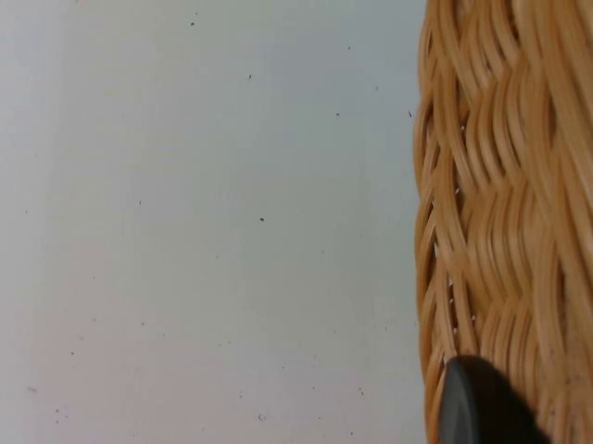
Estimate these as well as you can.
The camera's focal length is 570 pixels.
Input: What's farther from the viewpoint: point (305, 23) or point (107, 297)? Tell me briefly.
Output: It's point (305, 23).
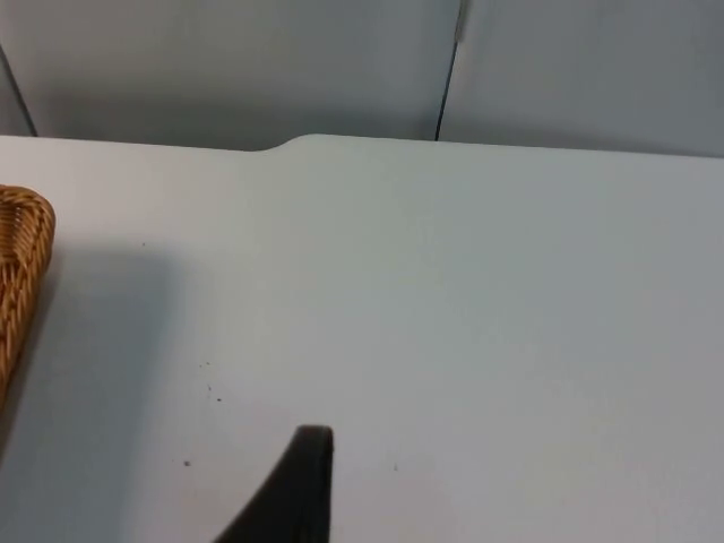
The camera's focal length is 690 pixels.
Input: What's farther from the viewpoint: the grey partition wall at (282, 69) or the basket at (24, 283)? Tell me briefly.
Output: It's the grey partition wall.
